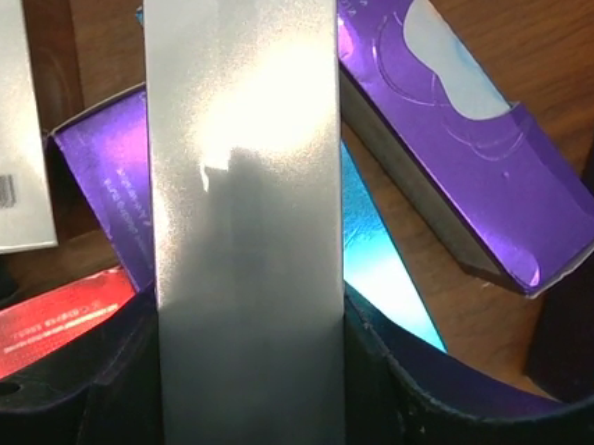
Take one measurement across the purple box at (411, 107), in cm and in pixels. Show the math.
True span ≈ 5.0 cm
Edge pixels: (364, 144), (475, 59)
Span in the image = sqrt((475 - 364)^2 + (144 - 59)^2) = 140 px
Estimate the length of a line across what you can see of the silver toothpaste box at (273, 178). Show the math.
True span ≈ 4.0 cm
Edge pixels: (152, 184), (340, 176)
Span in the image = sqrt((340 - 152)^2 + (184 - 176)^2) = 188 px
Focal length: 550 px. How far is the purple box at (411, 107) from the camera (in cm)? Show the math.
Distance from the camera = focal length * true span / span in the image = 550 * 5.0 / 140 = 19.6 cm
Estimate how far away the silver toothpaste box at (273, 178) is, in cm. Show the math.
Distance from the camera = focal length * true span / span in the image = 550 * 4.0 / 188 = 11.7 cm
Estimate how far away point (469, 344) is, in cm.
23.4
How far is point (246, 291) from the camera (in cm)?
11.6
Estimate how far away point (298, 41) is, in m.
0.116
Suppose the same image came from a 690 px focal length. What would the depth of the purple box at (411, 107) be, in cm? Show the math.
Distance from the camera = focal length * true span / span in the image = 690 * 5.0 / 140 = 24.6 cm
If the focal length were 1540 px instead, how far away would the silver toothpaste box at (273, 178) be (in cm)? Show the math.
Distance from the camera = focal length * true span / span in the image = 1540 * 4.0 / 188 = 32.8 cm
